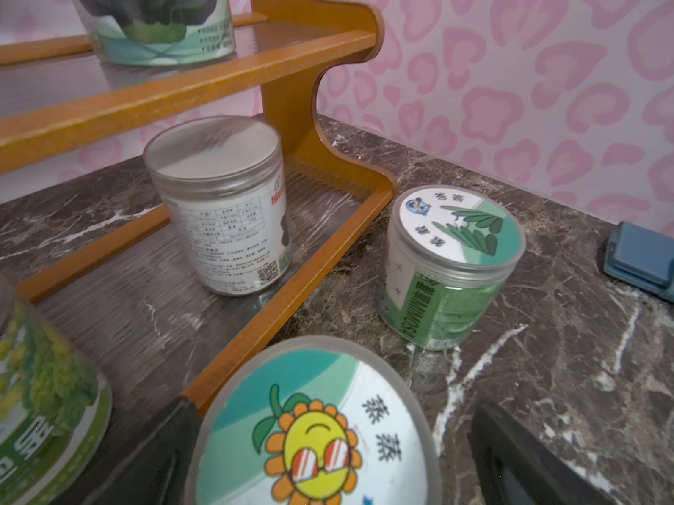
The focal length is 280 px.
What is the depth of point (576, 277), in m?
0.269
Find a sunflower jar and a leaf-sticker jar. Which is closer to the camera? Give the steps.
Sunflower jar: at (23, 396), depth ~ 11.4 cm
Leaf-sticker jar: at (455, 241), depth ~ 16.9 cm
Comparison: 11.4 < 16.9
Closer to the camera: sunflower jar
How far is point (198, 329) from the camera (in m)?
0.217
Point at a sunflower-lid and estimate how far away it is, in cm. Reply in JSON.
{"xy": [313, 432], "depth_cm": 9.9}
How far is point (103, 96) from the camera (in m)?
0.111
